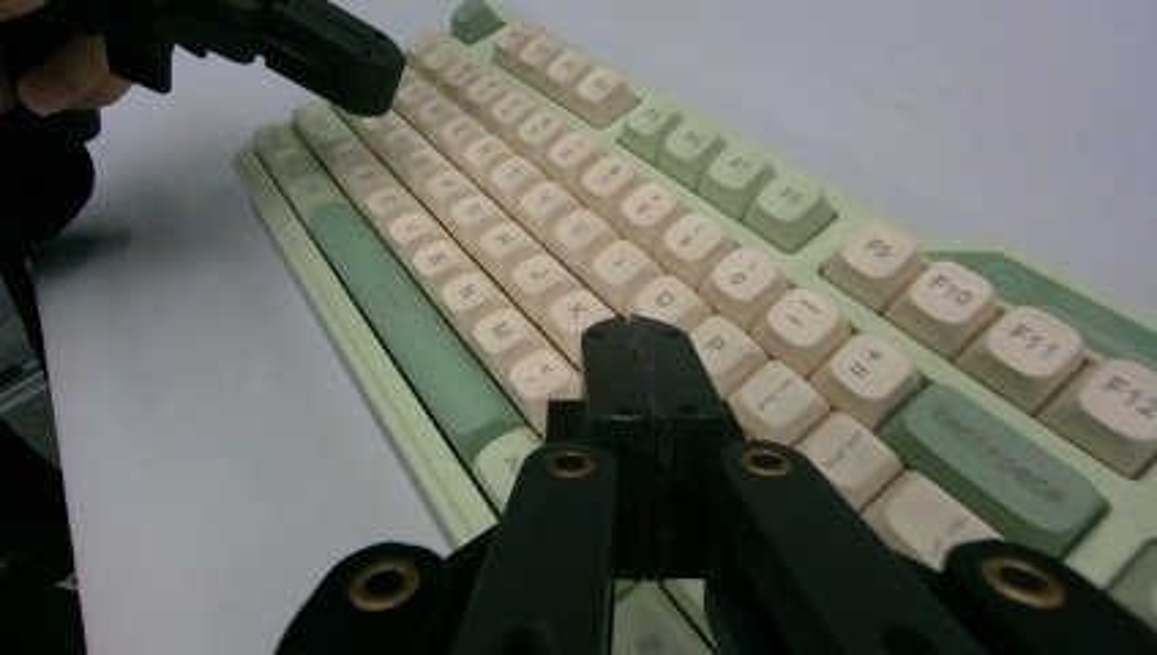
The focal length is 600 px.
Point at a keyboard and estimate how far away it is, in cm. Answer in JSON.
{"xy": [544, 203], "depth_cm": 18.7}
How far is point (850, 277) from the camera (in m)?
0.148
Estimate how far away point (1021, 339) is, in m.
0.125
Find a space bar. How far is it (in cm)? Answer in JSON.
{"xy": [470, 410], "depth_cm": 14.9}
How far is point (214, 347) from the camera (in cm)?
21.5
